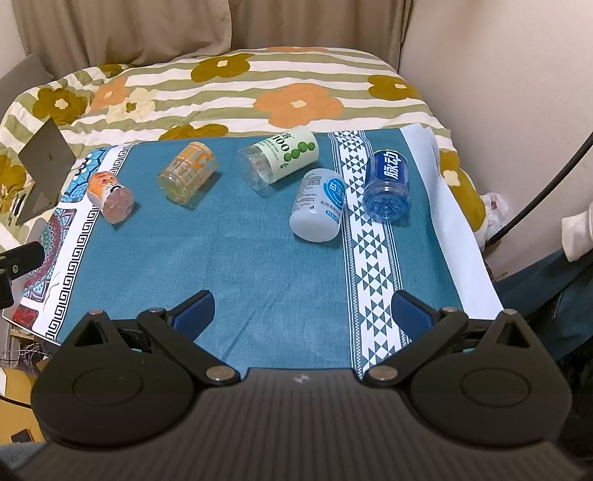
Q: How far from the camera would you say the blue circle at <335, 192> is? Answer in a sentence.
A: Relative to the camera, the blue circle at <335, 192> sits at a depth of 326 mm.
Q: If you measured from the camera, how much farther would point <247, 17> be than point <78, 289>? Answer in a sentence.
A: Along the optical axis, point <247, 17> is offset behind point <78, 289> by 791 mm.
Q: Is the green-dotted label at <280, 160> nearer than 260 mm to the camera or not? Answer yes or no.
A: no
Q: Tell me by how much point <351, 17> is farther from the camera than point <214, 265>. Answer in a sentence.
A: Measured from the camera, point <351, 17> sits behind point <214, 265> by 789 mm.
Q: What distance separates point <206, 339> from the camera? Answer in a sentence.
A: Looking through the camera, point <206, 339> is about 281 mm away.
